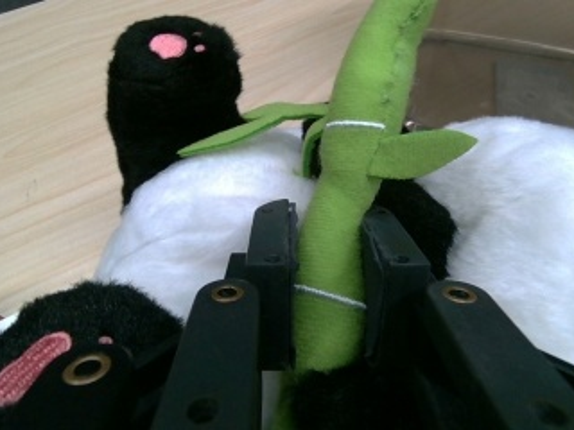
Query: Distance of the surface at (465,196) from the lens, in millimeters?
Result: 93 mm
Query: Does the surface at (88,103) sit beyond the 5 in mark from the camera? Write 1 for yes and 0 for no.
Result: 1
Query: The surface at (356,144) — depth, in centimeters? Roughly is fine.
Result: 9 cm
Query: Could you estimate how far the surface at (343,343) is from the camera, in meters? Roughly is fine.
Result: 0.08 m
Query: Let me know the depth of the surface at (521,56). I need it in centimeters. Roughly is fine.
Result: 30 cm
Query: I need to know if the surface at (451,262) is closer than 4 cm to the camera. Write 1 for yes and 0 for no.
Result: 0
